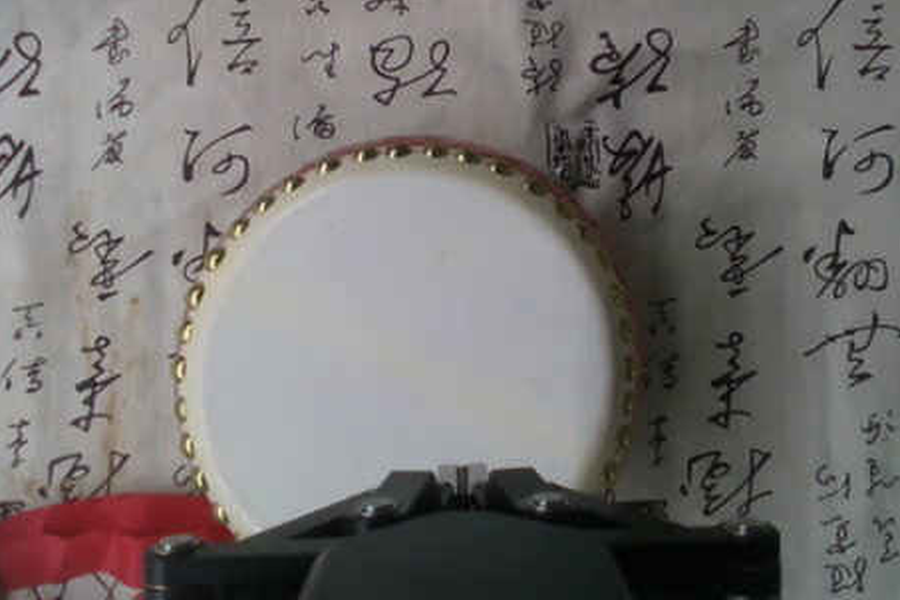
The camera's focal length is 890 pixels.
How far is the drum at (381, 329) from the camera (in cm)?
31.1
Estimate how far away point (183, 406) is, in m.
0.31
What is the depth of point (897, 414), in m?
0.42
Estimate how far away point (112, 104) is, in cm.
42.6
